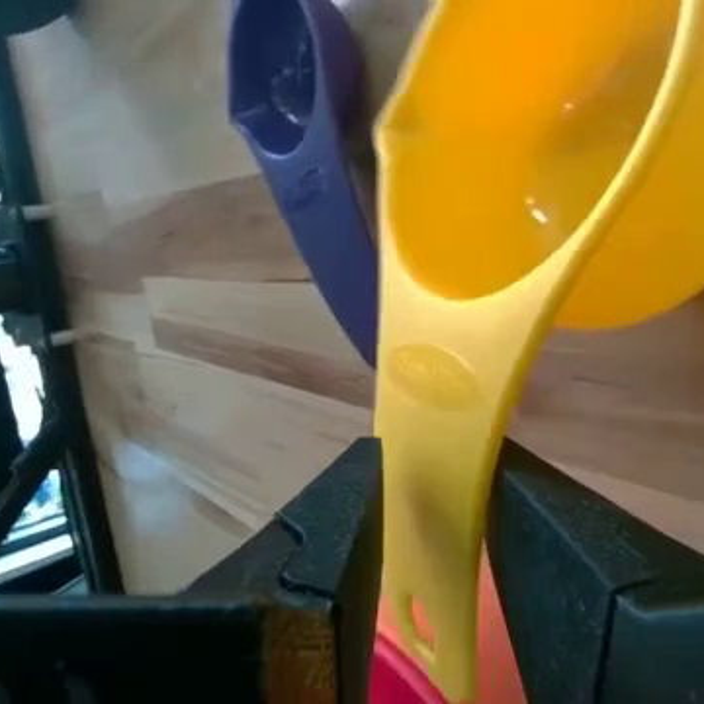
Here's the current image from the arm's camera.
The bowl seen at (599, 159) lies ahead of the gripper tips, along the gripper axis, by 1.4 inches.
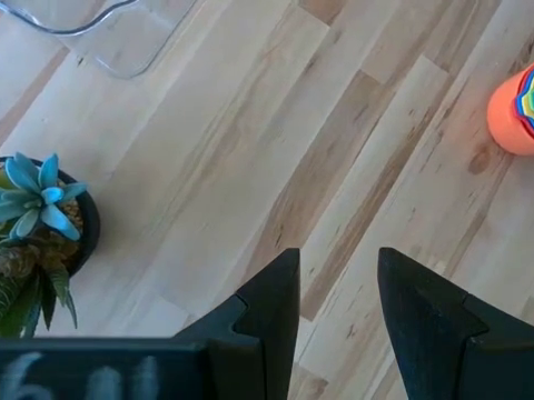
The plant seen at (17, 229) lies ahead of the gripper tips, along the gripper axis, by 3.8 inches.
